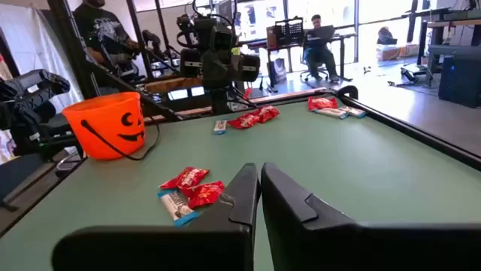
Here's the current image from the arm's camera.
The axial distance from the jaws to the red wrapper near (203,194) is 9 inches.
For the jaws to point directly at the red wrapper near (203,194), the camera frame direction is down.
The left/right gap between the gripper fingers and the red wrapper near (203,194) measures 3 inches to the left.
